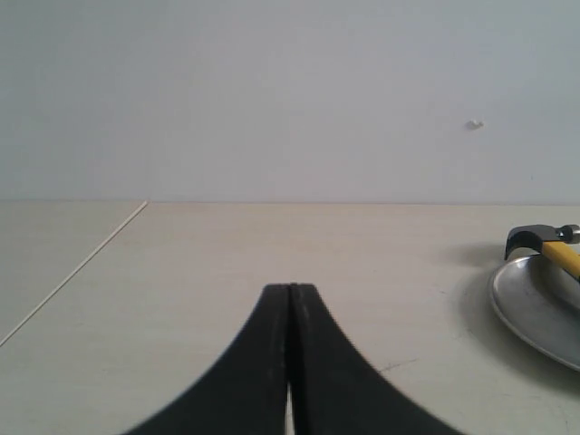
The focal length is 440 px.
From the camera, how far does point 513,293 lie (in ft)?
1.505

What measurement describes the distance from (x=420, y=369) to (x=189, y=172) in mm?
472

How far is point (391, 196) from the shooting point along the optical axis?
69.6 cm

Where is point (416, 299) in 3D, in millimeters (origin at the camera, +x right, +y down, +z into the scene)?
(134, 107, 471)

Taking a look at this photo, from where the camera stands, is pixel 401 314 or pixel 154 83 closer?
pixel 401 314

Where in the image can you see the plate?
[535, 312]

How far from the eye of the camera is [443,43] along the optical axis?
581mm

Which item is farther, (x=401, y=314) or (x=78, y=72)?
(x=78, y=72)

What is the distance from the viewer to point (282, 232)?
2.073 feet

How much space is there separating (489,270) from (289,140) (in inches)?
12.81

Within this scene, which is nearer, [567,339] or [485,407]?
[485,407]

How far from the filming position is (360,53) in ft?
1.967

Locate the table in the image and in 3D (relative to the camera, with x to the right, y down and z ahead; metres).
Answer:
[227,263], at (-0.078, 0.084, 0.564)

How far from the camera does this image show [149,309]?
48.8 cm

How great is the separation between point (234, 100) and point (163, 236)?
0.733 feet

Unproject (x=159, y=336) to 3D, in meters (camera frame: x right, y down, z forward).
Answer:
(-0.128, 0.139, 0.446)

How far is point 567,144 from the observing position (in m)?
0.626

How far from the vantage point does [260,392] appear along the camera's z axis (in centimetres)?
6.9

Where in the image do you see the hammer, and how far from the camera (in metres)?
[530,238], 0.495 metres

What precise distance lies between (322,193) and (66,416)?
454mm
